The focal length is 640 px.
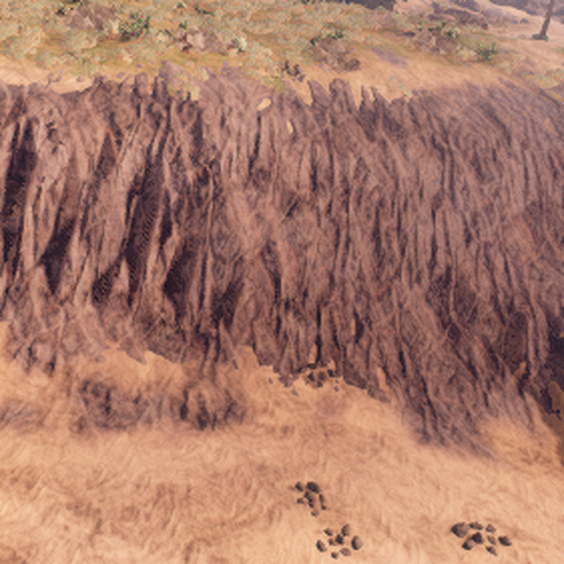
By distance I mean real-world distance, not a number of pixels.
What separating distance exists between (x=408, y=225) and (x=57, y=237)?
749cm

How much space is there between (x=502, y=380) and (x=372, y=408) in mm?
3011

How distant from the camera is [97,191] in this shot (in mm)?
12819

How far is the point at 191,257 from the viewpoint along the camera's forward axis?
13.3m

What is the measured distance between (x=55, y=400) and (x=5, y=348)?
1.61 meters

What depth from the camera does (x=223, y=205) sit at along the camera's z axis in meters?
13.4

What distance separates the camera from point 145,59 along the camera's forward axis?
1446 centimetres

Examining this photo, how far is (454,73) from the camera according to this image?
689 inches

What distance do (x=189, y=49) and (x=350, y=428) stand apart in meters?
9.38

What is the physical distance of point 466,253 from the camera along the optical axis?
47.9 feet

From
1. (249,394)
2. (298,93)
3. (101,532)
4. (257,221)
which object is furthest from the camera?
(298,93)

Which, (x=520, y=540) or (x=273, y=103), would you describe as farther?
(x=273, y=103)

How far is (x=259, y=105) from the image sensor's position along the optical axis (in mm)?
14266

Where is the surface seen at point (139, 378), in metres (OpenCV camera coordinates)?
(-2.63, 1.66, 12.15)

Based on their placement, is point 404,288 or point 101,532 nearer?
point 101,532

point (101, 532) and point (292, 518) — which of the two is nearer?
point (101, 532)

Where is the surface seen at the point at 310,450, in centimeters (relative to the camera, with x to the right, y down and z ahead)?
(44, 270, 1145)

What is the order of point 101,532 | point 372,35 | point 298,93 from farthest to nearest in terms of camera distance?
point 372,35 → point 298,93 → point 101,532

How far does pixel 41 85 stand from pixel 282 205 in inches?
229

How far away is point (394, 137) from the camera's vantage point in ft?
48.8

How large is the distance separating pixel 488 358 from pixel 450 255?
225 cm

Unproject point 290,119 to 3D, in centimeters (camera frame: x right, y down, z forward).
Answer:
(17, -377, 1429)

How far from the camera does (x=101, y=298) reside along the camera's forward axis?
1288 cm
